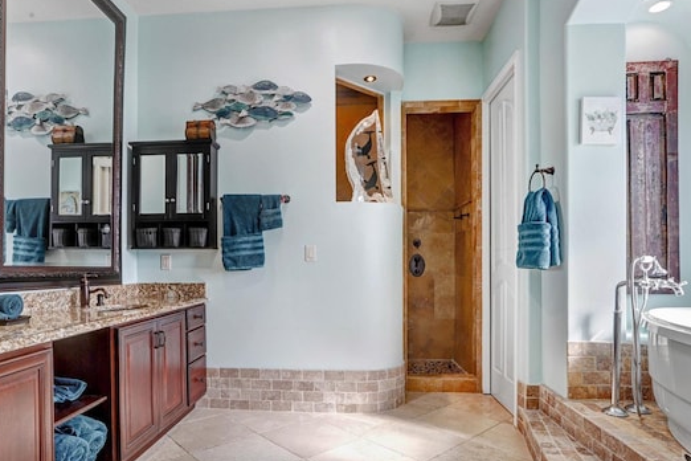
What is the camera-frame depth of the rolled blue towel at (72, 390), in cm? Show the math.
Edges: (53, 387), (87, 387)
Physical size across the view: about 16.2 cm
Size in the image = 87 - 53 = 34 px
Focal length: about 400 px
Depth = focal length * physical size / size in the image = 400 * 16.2 / 34 = 190.6 cm
